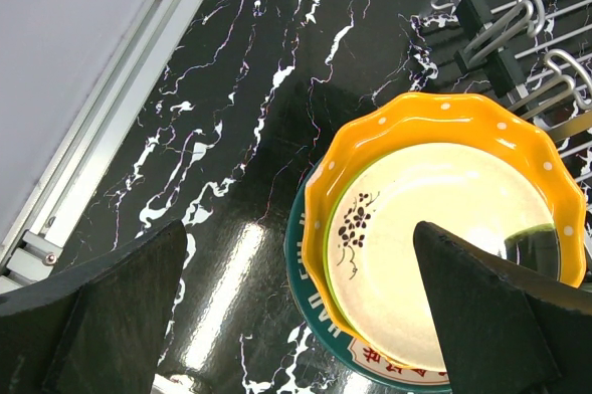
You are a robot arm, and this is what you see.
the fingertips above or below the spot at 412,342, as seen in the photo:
above
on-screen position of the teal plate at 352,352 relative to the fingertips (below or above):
below
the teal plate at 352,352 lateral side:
right
